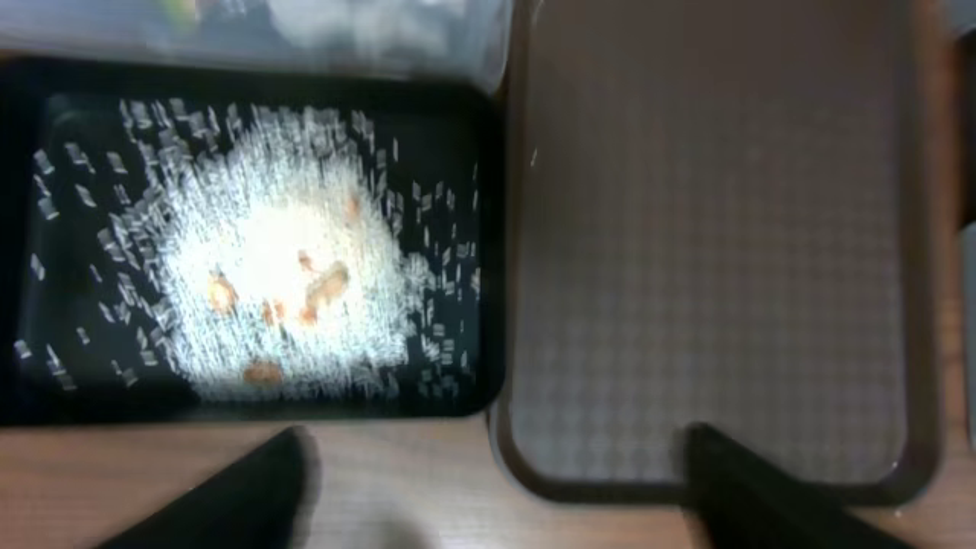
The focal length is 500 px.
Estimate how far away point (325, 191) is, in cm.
29.5
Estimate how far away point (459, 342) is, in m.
0.298
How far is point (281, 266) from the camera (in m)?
0.285
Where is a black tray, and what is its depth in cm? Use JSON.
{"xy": [63, 96], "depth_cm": 27.7}
